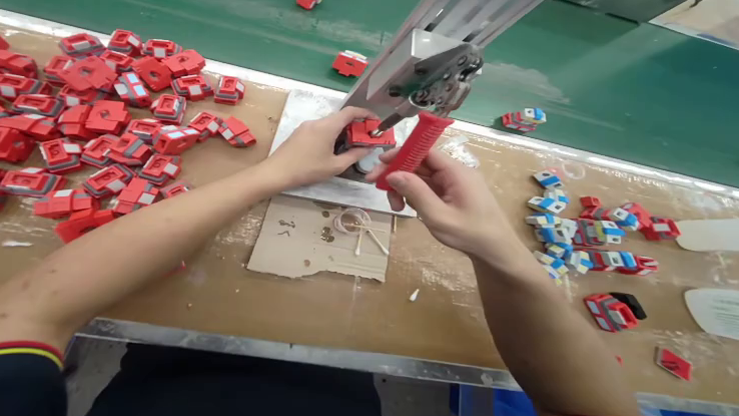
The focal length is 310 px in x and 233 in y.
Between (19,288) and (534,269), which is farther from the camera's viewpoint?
(534,269)

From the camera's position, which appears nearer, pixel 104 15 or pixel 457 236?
pixel 457 236

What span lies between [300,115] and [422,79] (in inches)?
7.28

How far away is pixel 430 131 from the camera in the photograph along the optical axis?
0.222 metres

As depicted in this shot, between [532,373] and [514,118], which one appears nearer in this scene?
[532,373]

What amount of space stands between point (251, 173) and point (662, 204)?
68.8 centimetres

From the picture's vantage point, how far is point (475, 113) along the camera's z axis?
1.809 feet

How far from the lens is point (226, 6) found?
15.61 inches

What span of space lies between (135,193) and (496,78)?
620 millimetres

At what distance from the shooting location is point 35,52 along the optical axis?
0.281 m

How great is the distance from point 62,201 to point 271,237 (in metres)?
0.211

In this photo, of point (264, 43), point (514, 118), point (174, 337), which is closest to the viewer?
point (174, 337)

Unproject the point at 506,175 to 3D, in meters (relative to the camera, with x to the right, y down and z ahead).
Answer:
(0.197, -0.069, 0.515)

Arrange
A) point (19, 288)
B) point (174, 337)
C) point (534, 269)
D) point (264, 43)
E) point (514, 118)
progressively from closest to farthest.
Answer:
point (19, 288), point (534, 269), point (174, 337), point (264, 43), point (514, 118)

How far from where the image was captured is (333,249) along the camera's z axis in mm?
383

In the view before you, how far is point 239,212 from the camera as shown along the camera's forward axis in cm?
27.7

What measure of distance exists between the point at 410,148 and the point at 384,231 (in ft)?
0.654

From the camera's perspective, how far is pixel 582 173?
0.539 metres

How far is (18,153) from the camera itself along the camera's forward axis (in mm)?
248

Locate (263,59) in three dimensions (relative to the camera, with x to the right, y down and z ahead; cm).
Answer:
(-16.2, -30.5, 42.0)

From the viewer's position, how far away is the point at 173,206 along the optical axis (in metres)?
0.242

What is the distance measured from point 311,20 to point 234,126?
0.323 m

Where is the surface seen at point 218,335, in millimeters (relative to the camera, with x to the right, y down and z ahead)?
(-151, 164, 331)
